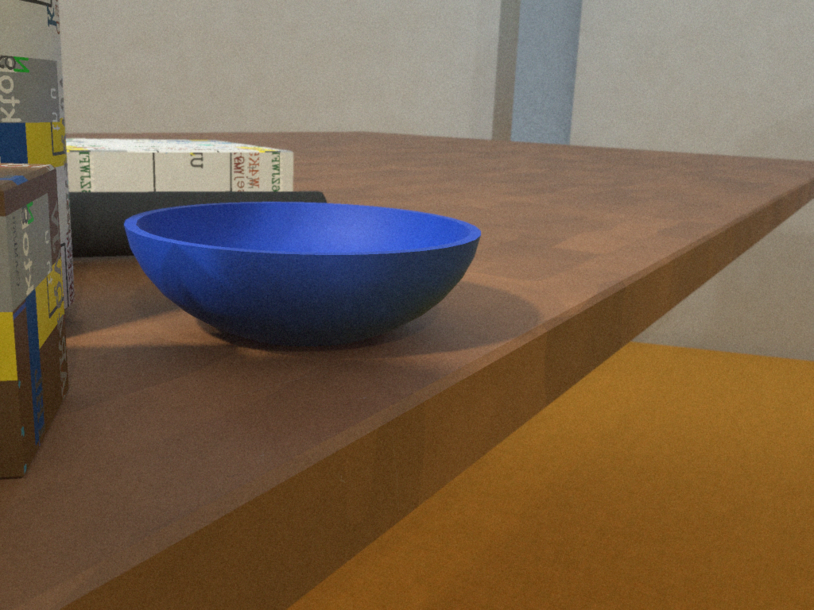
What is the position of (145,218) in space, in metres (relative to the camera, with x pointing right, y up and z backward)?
(-0.073, 0.024, -0.228)

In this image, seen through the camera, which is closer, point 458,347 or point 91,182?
point 458,347

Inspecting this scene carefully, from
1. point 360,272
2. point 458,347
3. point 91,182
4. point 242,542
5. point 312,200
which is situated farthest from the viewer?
point 91,182

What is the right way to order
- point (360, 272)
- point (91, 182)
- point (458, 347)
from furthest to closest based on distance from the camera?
1. point (91, 182)
2. point (458, 347)
3. point (360, 272)

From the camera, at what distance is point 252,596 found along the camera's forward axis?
0.458 feet

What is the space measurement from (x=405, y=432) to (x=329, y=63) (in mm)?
2702

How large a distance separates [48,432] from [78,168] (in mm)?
242

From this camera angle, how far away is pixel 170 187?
393 millimetres

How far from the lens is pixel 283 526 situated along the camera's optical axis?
0.474ft

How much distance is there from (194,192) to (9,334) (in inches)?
7.99

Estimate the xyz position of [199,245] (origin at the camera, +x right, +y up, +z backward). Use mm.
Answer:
(-48, 14, -187)

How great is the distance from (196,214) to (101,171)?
0.145 metres

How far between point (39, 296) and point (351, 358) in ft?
0.264

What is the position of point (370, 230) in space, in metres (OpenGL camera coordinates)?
(-0.012, 0.025, -0.269)

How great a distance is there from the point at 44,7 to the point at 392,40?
259.3 centimetres

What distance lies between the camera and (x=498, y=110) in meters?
2.204

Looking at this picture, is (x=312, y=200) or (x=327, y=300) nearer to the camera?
(x=327, y=300)

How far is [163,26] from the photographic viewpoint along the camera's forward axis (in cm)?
285.0

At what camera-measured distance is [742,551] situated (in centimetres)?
140.8

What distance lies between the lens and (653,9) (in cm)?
245.3

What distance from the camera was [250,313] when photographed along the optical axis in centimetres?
19.2

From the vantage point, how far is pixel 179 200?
31.6 cm
